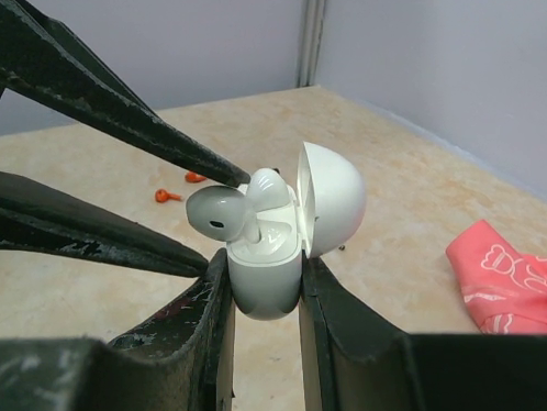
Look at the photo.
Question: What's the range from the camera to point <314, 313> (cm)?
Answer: 9.4 cm

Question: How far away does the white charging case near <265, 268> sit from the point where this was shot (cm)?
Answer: 10.9 cm

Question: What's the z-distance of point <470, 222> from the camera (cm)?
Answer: 53.7 cm

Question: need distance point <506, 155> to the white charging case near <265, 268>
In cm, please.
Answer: 64.7 cm

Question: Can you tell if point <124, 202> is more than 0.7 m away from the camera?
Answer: no

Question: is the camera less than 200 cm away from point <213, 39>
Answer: yes

